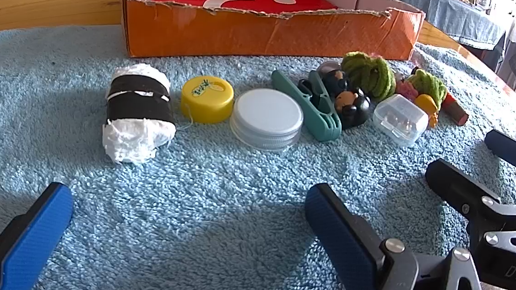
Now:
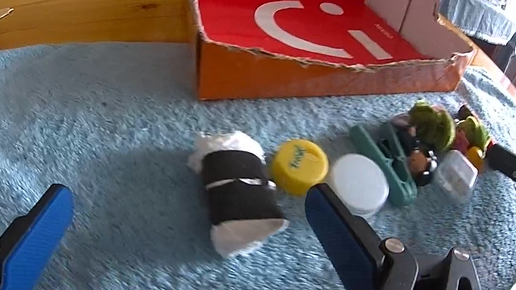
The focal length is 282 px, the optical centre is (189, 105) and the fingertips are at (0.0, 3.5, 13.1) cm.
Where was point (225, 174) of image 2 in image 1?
[122, 88]
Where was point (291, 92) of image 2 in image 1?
[216, 50]
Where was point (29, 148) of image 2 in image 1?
out of view
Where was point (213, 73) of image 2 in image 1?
[138, 29]
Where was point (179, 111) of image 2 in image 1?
[111, 65]
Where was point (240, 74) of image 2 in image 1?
[163, 30]
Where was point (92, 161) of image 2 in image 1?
[31, 99]
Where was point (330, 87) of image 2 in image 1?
[256, 46]
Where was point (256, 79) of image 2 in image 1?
[179, 36]
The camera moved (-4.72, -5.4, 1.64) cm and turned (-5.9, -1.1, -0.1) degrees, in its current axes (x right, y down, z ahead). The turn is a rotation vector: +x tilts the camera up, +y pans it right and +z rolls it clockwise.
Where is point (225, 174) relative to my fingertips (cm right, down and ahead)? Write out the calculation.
In image 1: (122, 88)
Lens distortion: small
Without the rotation = (122, 88) rotated by (5.9, 1.1, 0.1) degrees = (127, 59)
Parallax in y = 59 - 174 = -115 px
Pixels from centre = 59 - 105 = -46 px
Depth = (focal length × move down - pixels from centre × move ahead) / parallax = (282 × (-5.4) - (-46) × 1.64) / (-115) = (-1522.8 - (-75.44)) / (-115) = -1447.36 / (-115) = 12.6 cm
Right of the camera = (x - centre x) × depth / focal length = (225 - 189) × 12.6 / 282 = 1.6 cm
Down from the camera = (y - centre y) × depth / focal length = (174 - 105) × 12.6 / 282 = 3.1 cm
Offset = (right, down, depth) - fingertips = (1.6, 3.1, 12.6) - (0.0, 3.5, 13.1) = (1.6, -0.4, -0.5) cm
Is that point where the fingertips would close? yes
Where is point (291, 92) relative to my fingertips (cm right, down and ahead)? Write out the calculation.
In image 1: (216, 50)
Lens distortion: small
Without the rotation = (216, 50) rotated by (5.9, 1.1, 0.1) degrees = (222, 19)
Parallax in y = 19 - 92 = -73 px
Pixels from centre = 19 - 105 = -86 px
Depth = (focal length × move down - pixels from centre × move ahead) / parallax = (282 × (-5.4) - (-86) × 1.64) / (-73) = (-1522.8 - (-141.04)) / (-73) = -1381.76 / (-73) = 18.9 cm
Right of the camera ≈ 7.2 cm
Down from the camera ≈ -1.0 cm
Offset = (right, down, depth) - fingertips = (7.2, -1.0, 18.9) - (0.0, 3.5, 13.1) = (7.2, -4.5, 5.8) cm
Is that point where the fingertips would close? no
